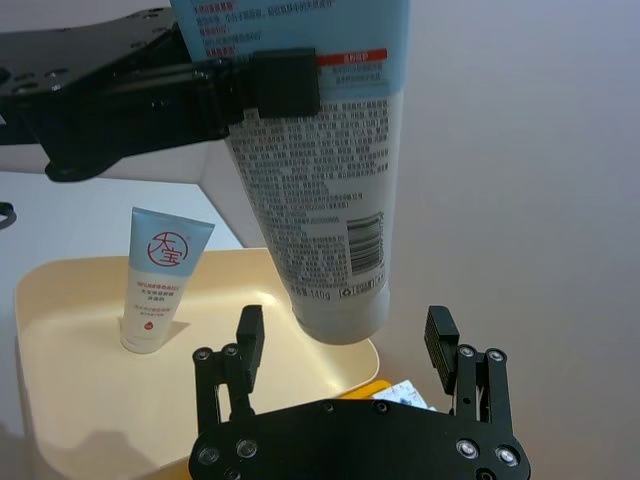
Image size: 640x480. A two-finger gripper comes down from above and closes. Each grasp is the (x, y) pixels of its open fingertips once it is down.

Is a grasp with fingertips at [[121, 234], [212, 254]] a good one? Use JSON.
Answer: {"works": true}

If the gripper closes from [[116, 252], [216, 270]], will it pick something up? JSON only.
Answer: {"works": false, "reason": "misses"}

